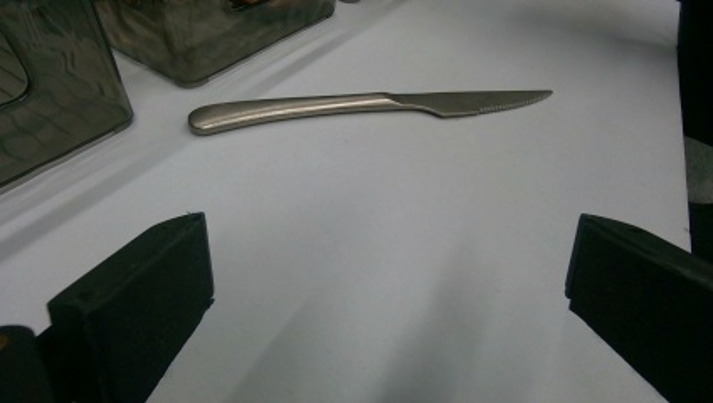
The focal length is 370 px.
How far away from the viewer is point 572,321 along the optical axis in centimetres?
14.4

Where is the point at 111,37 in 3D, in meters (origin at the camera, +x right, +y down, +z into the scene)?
(-0.144, -0.096, 0.212)

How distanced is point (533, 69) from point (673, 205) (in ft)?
0.443

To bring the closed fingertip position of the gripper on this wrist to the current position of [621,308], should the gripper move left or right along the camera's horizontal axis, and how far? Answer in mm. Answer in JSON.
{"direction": "right", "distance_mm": 41}

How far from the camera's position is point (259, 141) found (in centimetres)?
18.5

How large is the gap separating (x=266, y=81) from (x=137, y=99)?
0.071 meters

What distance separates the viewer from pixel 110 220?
14.5cm

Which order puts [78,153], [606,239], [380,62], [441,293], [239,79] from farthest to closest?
[380,62], [239,79], [78,153], [441,293], [606,239]

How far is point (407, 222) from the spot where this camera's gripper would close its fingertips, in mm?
53

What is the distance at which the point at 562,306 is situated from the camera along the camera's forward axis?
0.148 metres

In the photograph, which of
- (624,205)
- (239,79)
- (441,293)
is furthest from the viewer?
(239,79)

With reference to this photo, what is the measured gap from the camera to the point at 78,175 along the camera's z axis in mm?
157

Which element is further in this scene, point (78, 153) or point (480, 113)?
point (480, 113)

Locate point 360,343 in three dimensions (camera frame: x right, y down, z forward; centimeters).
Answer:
(0.1, 5.0, 12.7)

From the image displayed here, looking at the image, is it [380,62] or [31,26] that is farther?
[380,62]

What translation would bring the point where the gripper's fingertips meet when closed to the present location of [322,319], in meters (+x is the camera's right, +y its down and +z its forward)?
(-0.022, 0.035, 0.018)

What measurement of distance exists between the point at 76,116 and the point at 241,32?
3.97 inches

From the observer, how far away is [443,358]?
128 millimetres

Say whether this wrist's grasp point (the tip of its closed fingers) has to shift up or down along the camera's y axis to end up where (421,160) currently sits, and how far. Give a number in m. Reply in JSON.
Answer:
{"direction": "up", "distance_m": 0.029}

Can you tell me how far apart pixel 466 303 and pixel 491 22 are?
0.916 ft

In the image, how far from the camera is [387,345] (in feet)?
0.421

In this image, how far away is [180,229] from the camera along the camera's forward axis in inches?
3.00

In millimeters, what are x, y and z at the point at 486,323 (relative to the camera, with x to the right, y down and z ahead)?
(50, 46, 139)

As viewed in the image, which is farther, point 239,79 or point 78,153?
point 239,79

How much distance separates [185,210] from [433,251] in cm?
10.6

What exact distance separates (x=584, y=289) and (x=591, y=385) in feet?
0.257

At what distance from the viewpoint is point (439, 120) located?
218 mm
